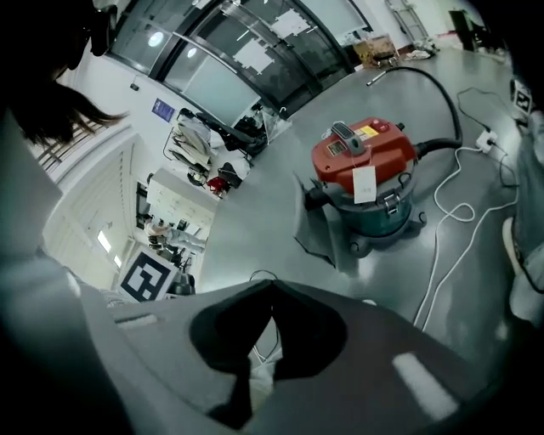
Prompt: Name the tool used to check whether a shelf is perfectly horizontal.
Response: a spirit level

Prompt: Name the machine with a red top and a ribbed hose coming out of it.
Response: a vacuum cleaner

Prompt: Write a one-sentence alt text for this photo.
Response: A tilted wide-angle view from a gripper shows a red and teal machine with a black hose on a grey floor, in a cluttered indoor room with glass doors.

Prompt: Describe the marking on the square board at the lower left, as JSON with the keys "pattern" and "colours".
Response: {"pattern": "blocky square marker", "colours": ["black", "white"]}

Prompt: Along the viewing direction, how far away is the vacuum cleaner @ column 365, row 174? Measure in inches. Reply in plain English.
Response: It's roughly 9.1 inches from the lens.

